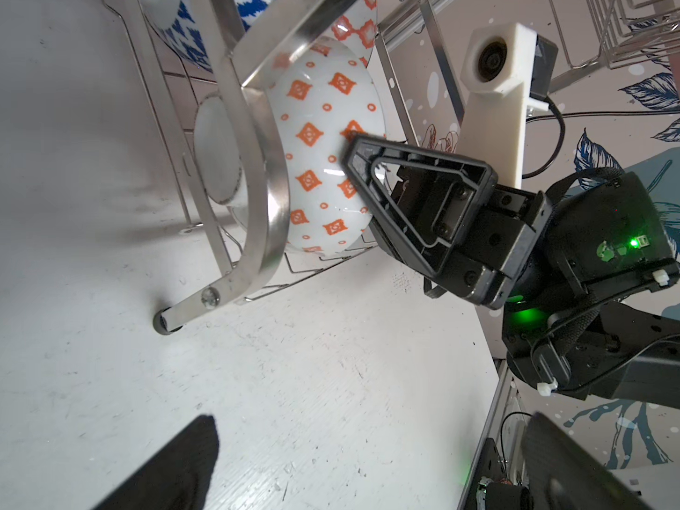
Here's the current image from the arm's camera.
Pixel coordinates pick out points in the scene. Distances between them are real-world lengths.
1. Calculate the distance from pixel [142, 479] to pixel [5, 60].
24.2 cm
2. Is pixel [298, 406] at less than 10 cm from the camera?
no
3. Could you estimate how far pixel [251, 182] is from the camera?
11.8 cm
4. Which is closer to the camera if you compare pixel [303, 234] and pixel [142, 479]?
pixel [142, 479]
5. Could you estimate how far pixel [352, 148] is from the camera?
13.9 cm
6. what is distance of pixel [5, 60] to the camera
19.5 cm
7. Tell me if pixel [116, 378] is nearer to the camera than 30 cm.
yes
